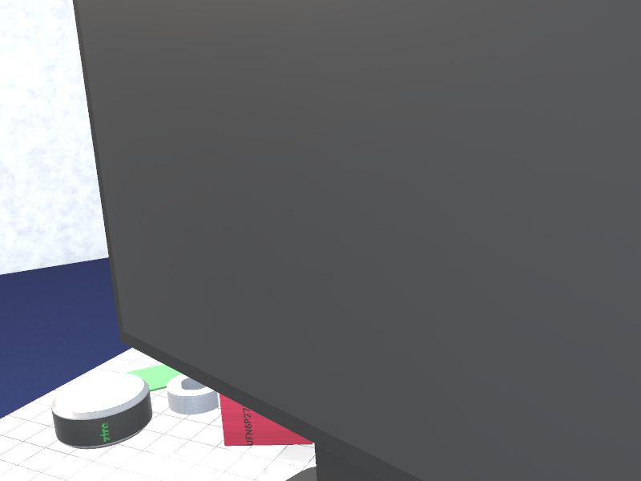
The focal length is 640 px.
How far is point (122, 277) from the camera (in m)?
0.493
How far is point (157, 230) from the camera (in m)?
0.437
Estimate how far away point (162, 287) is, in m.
0.449
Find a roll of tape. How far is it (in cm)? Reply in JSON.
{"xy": [191, 398], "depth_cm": 59.5}
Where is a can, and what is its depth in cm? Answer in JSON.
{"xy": [102, 410], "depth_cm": 54.4}
